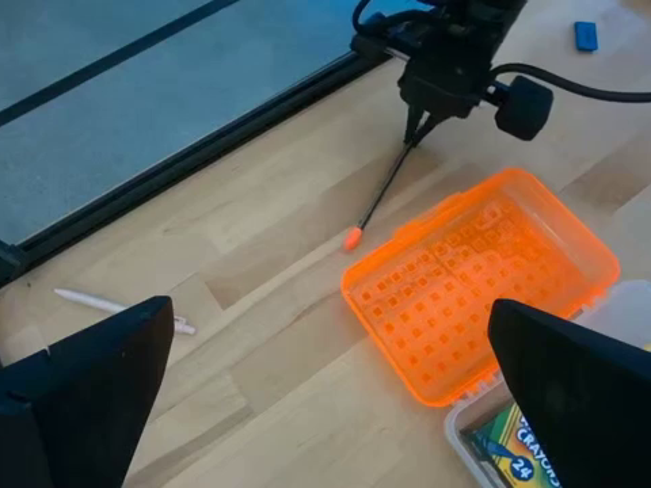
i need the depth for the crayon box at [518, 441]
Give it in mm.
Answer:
323 mm.
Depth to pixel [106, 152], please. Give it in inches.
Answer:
56.1 in.
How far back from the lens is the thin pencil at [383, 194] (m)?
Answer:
0.454 m.
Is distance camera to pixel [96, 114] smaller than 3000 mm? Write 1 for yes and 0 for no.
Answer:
1
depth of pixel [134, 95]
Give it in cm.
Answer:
153.5 cm.
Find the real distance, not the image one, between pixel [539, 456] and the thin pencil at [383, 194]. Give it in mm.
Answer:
259 mm.
